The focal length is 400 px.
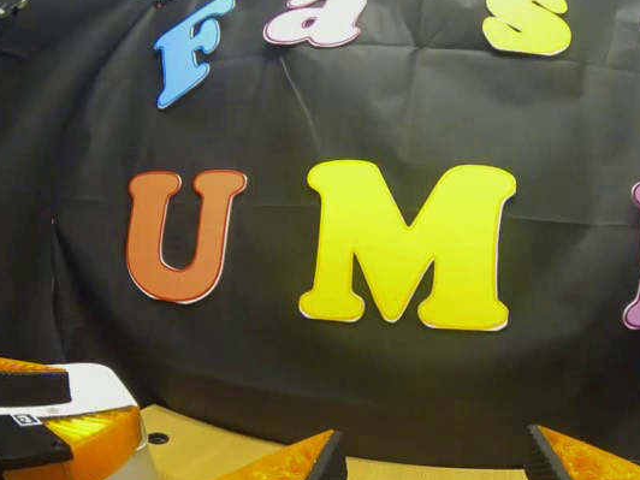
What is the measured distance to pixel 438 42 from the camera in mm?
696

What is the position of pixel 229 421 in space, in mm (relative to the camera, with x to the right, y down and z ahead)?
(-238, 452, 783)

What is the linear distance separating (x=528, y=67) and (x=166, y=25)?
1085 mm

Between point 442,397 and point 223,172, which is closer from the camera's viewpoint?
point 442,397

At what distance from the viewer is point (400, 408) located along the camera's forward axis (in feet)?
2.086

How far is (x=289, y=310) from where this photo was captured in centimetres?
70.1

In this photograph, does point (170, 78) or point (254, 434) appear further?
point (170, 78)

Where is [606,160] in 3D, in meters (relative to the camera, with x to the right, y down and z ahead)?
(0.487, -0.174, 0.527)

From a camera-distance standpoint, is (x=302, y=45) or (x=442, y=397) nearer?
(x=442, y=397)

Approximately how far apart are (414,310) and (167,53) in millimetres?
1047

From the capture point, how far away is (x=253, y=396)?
73.6 cm

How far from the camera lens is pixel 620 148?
51.9 cm

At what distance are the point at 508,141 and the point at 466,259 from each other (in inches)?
10.00

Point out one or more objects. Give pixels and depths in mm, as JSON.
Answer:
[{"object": "creased black cloth wall", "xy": [436, 397], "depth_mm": 609}]

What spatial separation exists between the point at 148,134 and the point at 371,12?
0.630 m

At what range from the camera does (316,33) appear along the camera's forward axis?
782 millimetres

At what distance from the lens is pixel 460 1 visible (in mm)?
684

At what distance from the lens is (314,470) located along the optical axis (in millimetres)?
111
